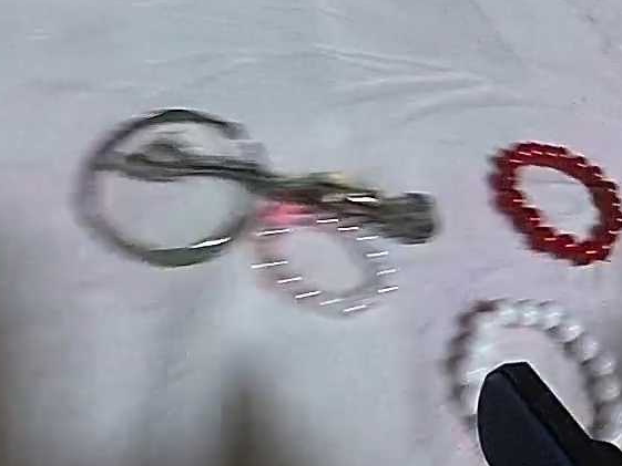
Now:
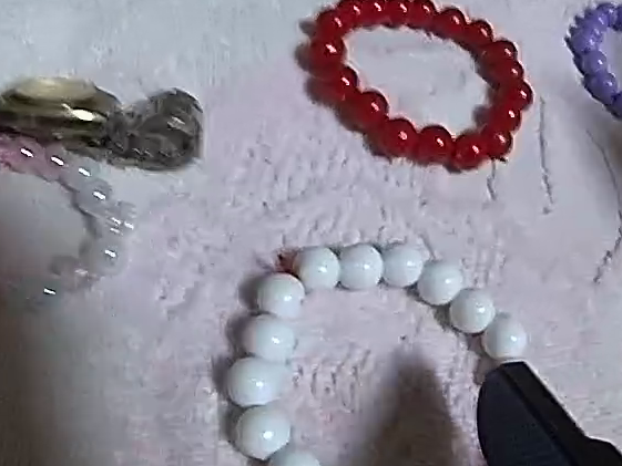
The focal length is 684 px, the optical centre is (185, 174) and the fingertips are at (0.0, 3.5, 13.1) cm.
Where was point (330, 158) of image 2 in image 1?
[505, 247]
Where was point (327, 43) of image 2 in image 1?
[505, 174]
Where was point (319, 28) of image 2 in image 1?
[500, 162]
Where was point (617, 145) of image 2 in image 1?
out of view
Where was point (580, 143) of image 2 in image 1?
out of view
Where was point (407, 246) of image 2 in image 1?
[553, 304]
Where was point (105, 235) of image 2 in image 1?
[379, 279]
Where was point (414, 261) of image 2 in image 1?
[556, 313]
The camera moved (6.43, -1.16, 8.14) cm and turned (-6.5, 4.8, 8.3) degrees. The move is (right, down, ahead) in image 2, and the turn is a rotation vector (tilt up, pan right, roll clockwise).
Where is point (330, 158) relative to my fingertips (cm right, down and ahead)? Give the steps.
Match in image 1: (505, 247)
Lens distortion: too large to triangulate
Depth by eye ~ 15.8 cm
Right of the camera = (x - centre x) * depth / focal length = (330 - 185) * 15.8 / 684 = 3.3 cm
Down from the camera = (y - centre y) * depth / focal length = (158 - 174) * 15.8 / 684 = -0.4 cm
Offset = (right, down, depth) - fingertips = (3.3, -0.4, 15.8) - (0.0, 3.5, 13.1) = (3.3, -3.9, 2.7) cm
Between the fingers? no
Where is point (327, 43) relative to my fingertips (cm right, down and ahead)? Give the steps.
Match in image 1: (505, 174)
Lens distortion: too large to triangulate
Depth by eye ~ 16.9 cm
Right of the camera = (x - centre x) * depth / focal length = (327 - 185) * 16.9 / 684 = 3.5 cm
Down from the camera = (y - centre y) * depth / focal length = (43 - 174) * 16.9 / 684 = -3.2 cm
Offset = (right, down, depth) - fingertips = (3.5, -3.2, 16.9) - (0.0, 3.5, 13.1) = (3.5, -6.7, 3.8) cm
Between the fingers? no
